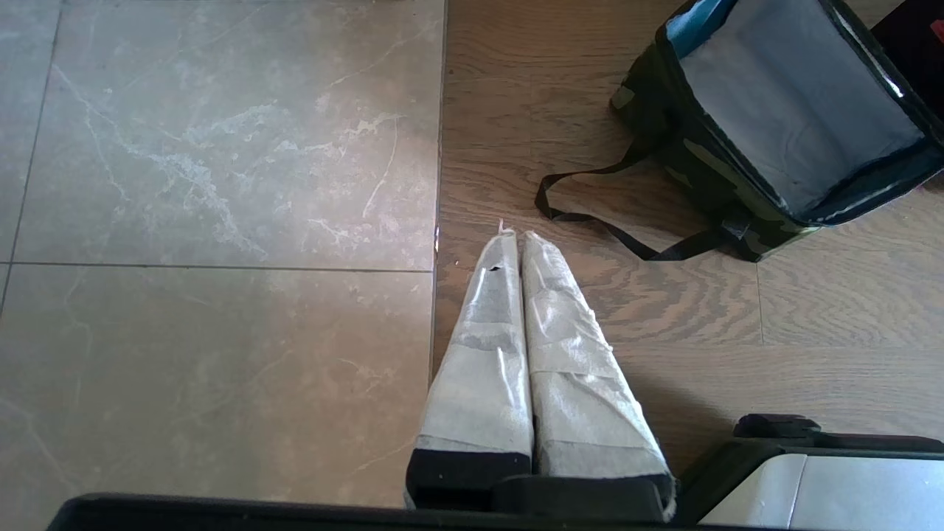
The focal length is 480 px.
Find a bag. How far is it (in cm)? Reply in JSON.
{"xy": [765, 100], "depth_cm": 67.1}
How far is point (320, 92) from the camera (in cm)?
72.4
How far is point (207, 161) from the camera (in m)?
0.71
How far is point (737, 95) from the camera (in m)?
0.68
